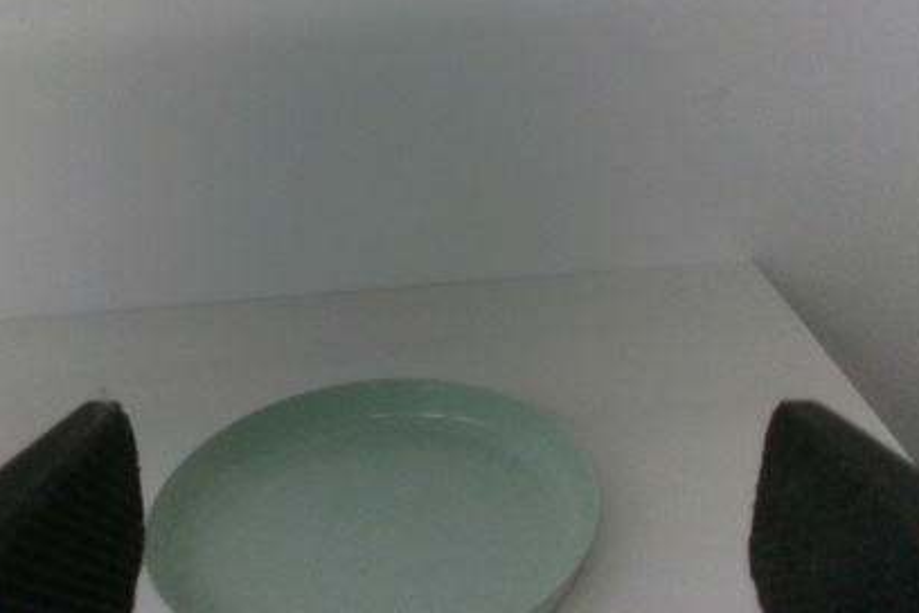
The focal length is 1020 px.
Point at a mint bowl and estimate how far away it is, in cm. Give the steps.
Location: (375, 499)
Edges: (158, 495), (598, 495)
Span in the image = 598 - 158 = 440 px
Physical span: about 19.2 cm
Depth = focal length * physical span / span in the image = 1020 * 19.2 / 440 = 44.5 cm
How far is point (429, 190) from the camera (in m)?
0.66
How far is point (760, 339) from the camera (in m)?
0.57
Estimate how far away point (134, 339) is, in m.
0.63
